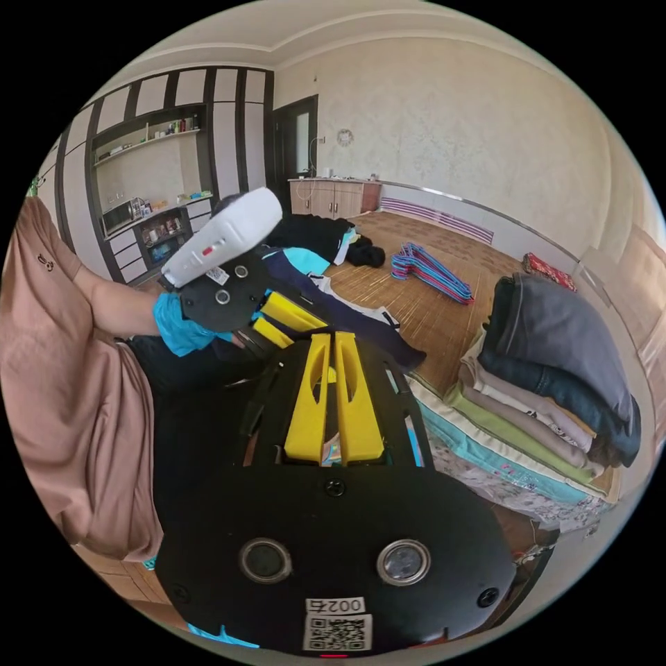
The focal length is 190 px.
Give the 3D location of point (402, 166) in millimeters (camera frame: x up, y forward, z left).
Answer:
(2727, 2299, -1086)

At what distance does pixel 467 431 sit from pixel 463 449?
6.8 centimetres

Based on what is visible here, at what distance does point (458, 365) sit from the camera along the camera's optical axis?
641 millimetres

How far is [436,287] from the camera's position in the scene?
1.026 m

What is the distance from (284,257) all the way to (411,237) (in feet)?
4.964

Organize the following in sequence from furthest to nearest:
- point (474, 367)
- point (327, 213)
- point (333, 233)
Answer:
point (327, 213)
point (333, 233)
point (474, 367)

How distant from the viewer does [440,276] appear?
93.8 cm

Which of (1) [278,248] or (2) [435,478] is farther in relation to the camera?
(1) [278,248]

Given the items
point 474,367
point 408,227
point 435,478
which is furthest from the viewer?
point 408,227

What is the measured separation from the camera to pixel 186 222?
298.0cm

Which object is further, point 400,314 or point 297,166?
point 297,166

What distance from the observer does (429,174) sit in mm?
2129

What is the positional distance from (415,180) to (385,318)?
9.994ft

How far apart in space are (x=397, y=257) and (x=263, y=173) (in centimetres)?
486.4

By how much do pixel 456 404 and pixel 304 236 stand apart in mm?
1195

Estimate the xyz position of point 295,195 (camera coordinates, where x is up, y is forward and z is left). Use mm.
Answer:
(2705, 3110, 750)

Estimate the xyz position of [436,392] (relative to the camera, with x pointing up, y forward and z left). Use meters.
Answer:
(-0.183, 0.567, -0.331)

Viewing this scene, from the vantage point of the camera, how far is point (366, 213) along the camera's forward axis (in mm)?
2629

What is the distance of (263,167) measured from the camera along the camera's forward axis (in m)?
3.473

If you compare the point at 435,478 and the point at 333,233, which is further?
the point at 333,233

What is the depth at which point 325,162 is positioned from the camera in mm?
2986

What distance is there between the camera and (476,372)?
1.577 feet

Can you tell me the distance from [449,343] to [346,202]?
9.794ft
